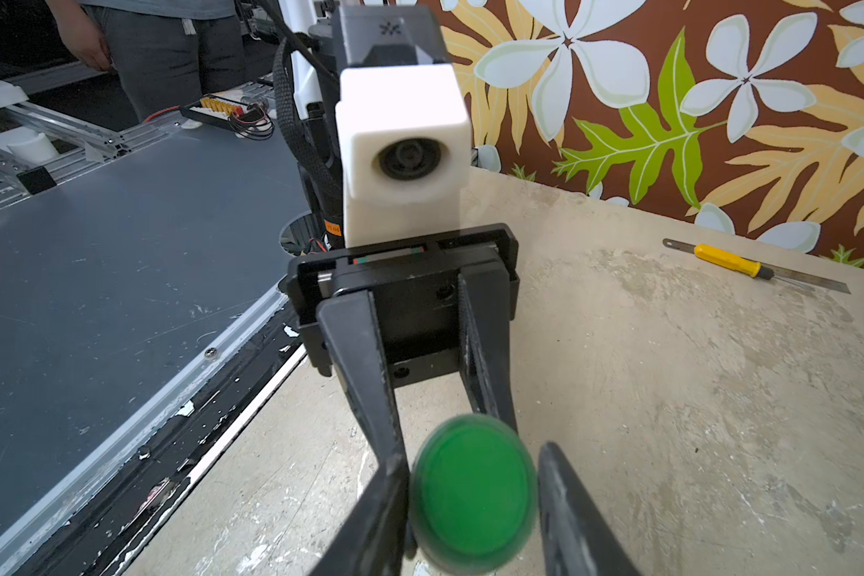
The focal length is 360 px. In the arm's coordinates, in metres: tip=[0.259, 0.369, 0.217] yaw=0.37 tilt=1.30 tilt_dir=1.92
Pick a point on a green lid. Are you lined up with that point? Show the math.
Green lid: at (474, 474)
Going straight down, the gripper lands at: (473, 464)
Error right in the picture ≈ 0.000 m
Error up in the picture ≈ -0.002 m
Picture right, in the arm's axes = (cos(yaw), sin(yaw)) = (cos(0.37), sin(0.37)) = (0.932, 0.362)
Picture up, in the arm's axes = (-sin(yaw), cos(yaw)) = (-0.362, 0.932)
Move = error right × picture right + error up × picture up = 0.000 × (0.932, 0.362) + (-0.002) × (-0.362, 0.932) = (0.001, -0.002) m
New position = tip + move = (0.259, 0.369) + (0.001, -0.002) = (0.260, 0.367) m
Distance to move = √(0.001² + (-0.002)²) = 0.002 m
Lined up (within 0.02 m)? 0.002 < 0.02, so yes
